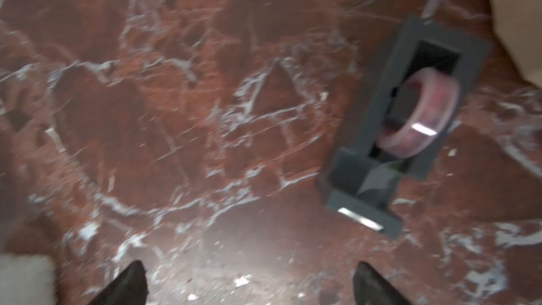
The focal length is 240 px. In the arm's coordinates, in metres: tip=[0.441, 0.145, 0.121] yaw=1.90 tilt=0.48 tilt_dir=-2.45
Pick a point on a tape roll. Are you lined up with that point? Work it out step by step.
Tape roll: pixel (405, 141)
Spot straight below the gripper: (271, 196)
Offset right in the picture ~ 0.076 m
Offset up in the picture ~ 0.047 m
Picture right, in the arm's axes = (cos(yaw), sin(yaw)) = (cos(1.90), sin(1.90)) = (-0.323, 0.946)
Picture up, in the arm's axes = (-sin(yaw), cos(yaw)) = (-0.946, -0.323)
Move = offset right * picture right + offset up * picture up = 0.076 * (-0.323, 0.946) + 0.047 * (-0.946, -0.323) = (-0.069, 0.057) m
Goal = tip + move = (0.441, 0.145) + (-0.069, 0.057) = (0.372, 0.202) m
Length of the move = sqrt((-0.069)**2 + 0.057**2) = 0.089 m
Lined up (within 0.02 m)? 0.089 >= 0.02, so no
